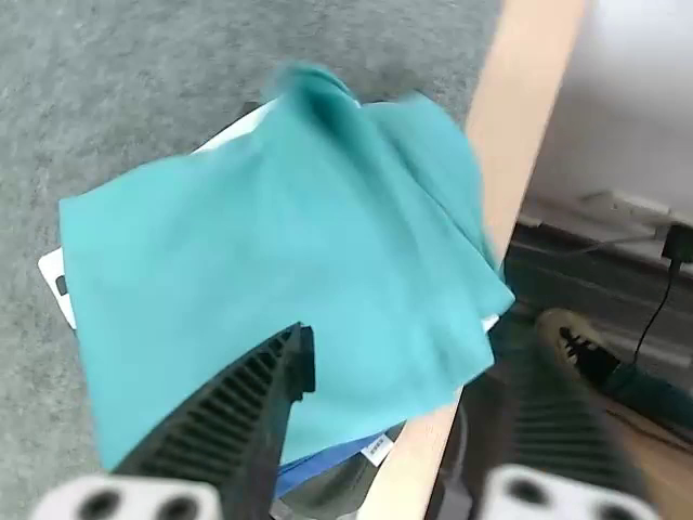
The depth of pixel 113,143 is 271 mm.
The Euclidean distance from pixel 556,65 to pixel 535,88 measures 16 mm.
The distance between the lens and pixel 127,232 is 257 mm.
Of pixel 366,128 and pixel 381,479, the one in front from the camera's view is pixel 366,128.
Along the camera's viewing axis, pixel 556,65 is 269 mm out.
